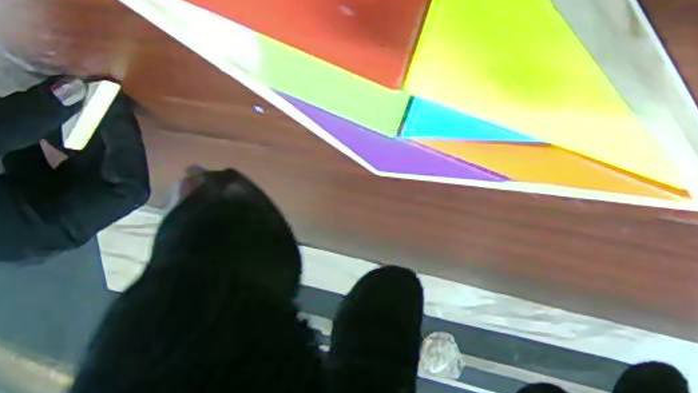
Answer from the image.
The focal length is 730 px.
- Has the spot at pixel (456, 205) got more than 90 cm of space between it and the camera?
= No.
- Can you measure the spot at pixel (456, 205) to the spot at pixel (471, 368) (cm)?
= 27.3
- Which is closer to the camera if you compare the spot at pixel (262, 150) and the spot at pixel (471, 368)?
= spot at pixel (262, 150)
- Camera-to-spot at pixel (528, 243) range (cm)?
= 36.4
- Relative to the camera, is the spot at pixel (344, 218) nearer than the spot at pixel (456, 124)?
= No.
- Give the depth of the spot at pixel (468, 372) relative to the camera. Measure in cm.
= 58.7
